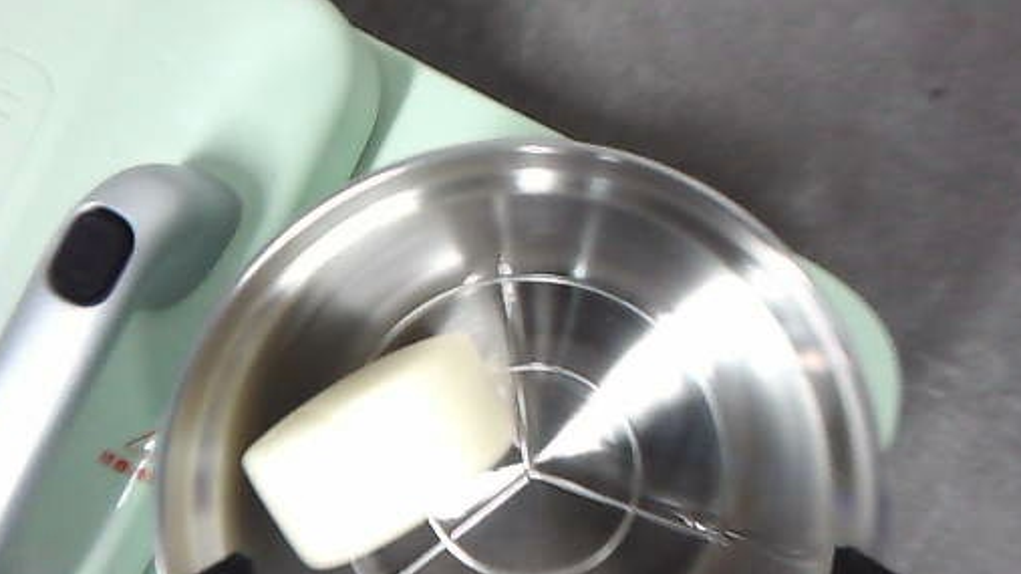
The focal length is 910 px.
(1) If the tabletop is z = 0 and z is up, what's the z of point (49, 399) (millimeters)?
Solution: 126
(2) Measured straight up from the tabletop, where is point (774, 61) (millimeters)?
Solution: 0
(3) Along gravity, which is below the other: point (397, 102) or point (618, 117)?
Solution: point (618, 117)
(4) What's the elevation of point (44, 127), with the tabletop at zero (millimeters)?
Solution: 92
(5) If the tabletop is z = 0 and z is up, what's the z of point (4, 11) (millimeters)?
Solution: 93
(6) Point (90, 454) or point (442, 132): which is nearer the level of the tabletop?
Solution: point (442, 132)
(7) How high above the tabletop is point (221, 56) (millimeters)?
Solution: 91
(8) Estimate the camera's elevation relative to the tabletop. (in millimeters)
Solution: 333
